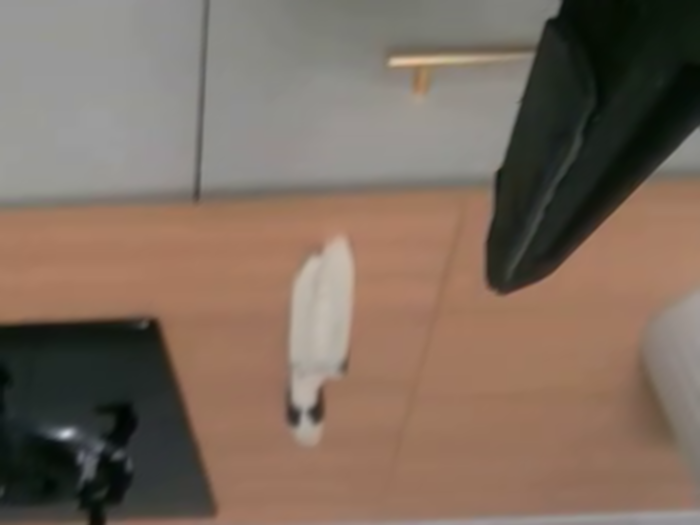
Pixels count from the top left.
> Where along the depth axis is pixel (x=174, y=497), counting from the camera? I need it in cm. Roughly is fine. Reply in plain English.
The depth is 73 centimeters.
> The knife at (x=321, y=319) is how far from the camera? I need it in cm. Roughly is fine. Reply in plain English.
Roughly 46 centimeters.
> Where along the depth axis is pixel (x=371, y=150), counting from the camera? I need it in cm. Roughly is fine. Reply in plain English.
It's 45 centimeters away.
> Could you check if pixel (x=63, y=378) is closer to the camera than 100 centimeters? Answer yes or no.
yes
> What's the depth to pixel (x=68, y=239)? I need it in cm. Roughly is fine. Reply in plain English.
Depth: 40 centimeters.
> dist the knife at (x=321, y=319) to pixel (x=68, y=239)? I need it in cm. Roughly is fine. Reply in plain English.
Estimated: 17 centimeters.
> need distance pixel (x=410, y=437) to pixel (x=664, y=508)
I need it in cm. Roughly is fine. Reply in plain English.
That's roughly 41 centimeters.
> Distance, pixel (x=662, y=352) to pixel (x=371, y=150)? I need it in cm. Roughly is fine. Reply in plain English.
They're about 25 centimeters apart.
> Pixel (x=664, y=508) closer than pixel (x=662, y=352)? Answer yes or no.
no
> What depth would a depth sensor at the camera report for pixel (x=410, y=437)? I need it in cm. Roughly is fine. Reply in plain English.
It's 65 centimeters away.
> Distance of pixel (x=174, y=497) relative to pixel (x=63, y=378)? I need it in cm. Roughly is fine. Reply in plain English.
Roughly 27 centimeters in a straight line.
